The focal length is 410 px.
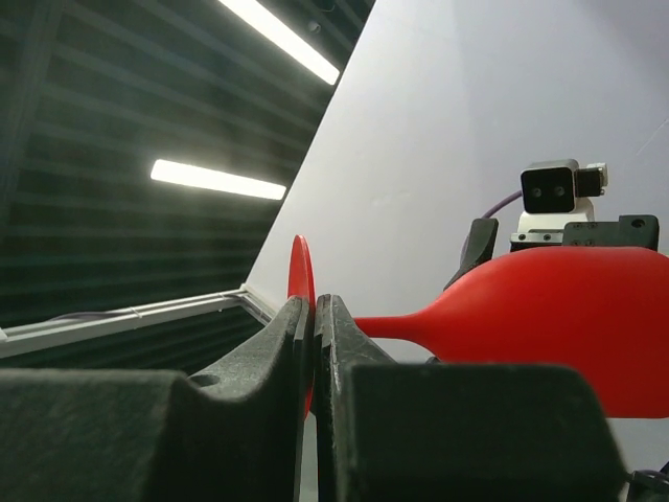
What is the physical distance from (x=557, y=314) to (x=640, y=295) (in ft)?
0.102

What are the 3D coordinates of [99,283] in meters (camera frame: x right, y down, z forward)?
(-1.278, 0.158, 2.214)

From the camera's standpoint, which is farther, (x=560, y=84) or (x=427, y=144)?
(x=427, y=144)

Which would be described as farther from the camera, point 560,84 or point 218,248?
point 218,248

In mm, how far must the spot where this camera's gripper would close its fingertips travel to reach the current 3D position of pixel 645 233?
258

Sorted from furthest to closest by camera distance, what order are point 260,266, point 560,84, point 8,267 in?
1. point 8,267
2. point 260,266
3. point 560,84

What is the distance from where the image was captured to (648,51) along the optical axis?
687 mm

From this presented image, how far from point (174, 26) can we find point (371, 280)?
5.322ft

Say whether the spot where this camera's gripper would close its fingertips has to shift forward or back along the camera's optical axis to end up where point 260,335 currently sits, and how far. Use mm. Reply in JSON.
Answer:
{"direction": "back", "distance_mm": 46}

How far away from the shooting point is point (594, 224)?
1.027 ft

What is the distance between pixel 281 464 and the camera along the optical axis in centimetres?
8.4

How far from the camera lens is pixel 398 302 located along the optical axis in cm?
91.5

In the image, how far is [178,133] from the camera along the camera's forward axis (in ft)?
7.000

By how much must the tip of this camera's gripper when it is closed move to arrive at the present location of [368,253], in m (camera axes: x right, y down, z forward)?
(0.084, -0.020, 0.792)

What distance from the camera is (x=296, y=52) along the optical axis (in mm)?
2391

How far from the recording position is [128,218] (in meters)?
2.149

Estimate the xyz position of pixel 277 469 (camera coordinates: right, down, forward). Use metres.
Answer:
(-0.011, 0.041, 0.078)

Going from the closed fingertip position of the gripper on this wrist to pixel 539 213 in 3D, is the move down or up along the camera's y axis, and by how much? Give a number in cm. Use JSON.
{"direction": "up", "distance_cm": 5.3}

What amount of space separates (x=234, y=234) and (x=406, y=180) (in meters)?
2.267

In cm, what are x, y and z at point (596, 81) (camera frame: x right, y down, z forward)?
(46.4, -30.9, 72.3)

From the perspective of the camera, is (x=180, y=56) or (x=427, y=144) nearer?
(x=427, y=144)

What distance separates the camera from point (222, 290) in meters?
3.190

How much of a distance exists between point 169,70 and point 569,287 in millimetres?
2149

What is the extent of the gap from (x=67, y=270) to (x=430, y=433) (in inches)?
94.15

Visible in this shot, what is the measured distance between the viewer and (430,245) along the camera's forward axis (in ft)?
2.876

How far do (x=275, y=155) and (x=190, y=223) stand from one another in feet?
2.514

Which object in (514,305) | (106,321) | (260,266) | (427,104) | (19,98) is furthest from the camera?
(19,98)
